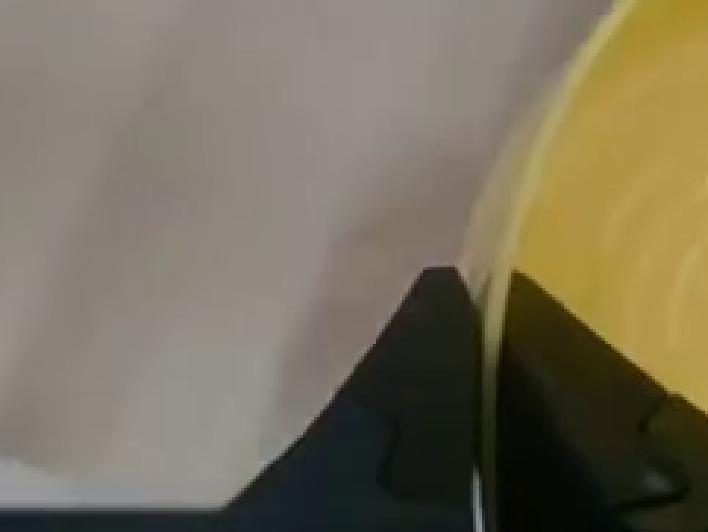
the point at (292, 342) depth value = 36.9 centimetres.
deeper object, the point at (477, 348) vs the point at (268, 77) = The point at (268, 77).
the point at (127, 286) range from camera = 34.4 centimetres.
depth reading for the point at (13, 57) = 32.1 centimetres.
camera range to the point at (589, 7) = 39.8 centimetres.
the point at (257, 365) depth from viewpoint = 36.5 centimetres.
